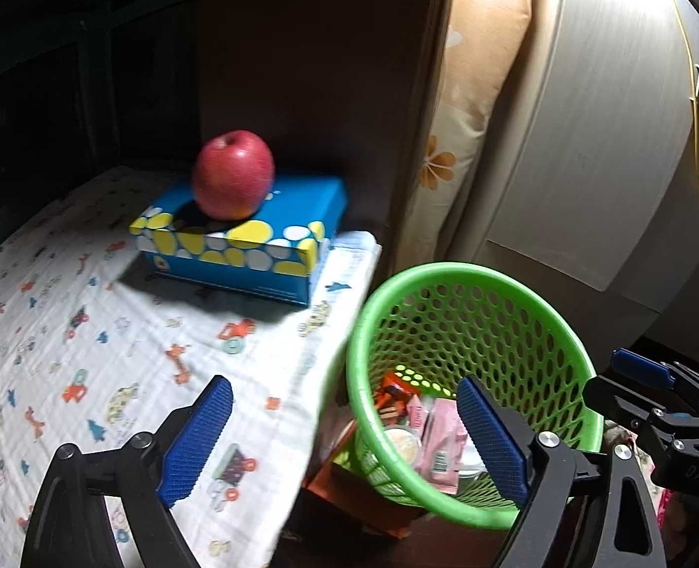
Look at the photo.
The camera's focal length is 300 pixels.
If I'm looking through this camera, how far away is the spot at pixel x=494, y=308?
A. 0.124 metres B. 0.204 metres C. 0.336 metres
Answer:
C.
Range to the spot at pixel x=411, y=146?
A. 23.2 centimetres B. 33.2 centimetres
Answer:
B.
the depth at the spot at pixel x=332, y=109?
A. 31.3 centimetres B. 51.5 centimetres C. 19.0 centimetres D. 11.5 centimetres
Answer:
A.
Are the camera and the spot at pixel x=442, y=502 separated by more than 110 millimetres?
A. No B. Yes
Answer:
B.
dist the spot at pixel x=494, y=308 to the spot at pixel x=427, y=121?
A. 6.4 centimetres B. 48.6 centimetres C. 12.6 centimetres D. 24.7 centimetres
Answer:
D.
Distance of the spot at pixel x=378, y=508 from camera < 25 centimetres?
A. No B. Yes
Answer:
A.
